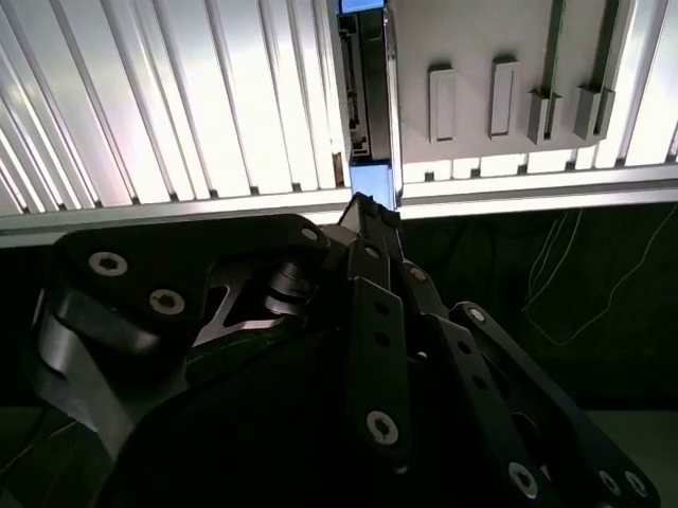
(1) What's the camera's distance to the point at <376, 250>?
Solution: 12.4 centimetres
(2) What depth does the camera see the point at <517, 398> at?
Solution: 10.1 centimetres
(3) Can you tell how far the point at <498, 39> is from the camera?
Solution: 30.1 centimetres
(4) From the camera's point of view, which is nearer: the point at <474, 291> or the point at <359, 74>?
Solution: The point at <359, 74>
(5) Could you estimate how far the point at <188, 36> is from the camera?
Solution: 32.0 centimetres
